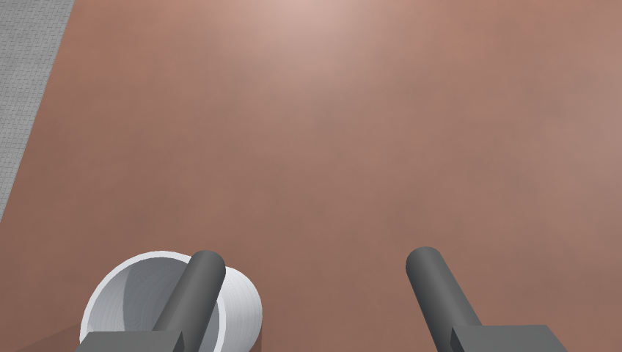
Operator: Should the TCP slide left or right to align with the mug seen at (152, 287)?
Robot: left
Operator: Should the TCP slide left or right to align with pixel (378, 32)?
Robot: right
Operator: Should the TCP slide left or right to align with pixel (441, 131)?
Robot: right
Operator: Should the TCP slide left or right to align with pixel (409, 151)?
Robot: right
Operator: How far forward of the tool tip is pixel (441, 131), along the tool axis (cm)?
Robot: 17.5 cm
